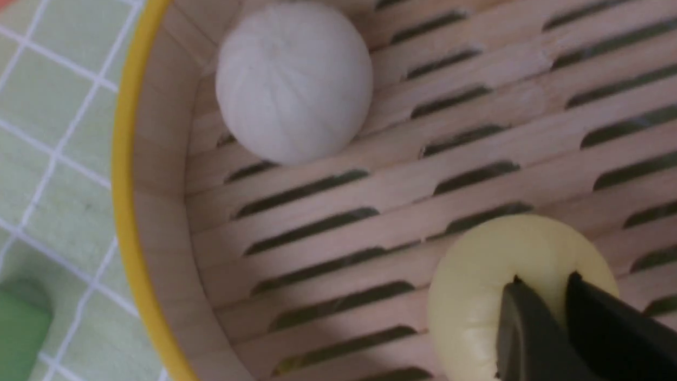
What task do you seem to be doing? Handling a pale yellow bun in a steamer basket.
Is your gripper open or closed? Nearly closed
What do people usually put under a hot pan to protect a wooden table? A trivet
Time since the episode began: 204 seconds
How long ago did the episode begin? 204 seconds
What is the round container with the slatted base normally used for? Steaming food
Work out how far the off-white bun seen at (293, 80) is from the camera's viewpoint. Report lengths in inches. Approx. 6.0 inches
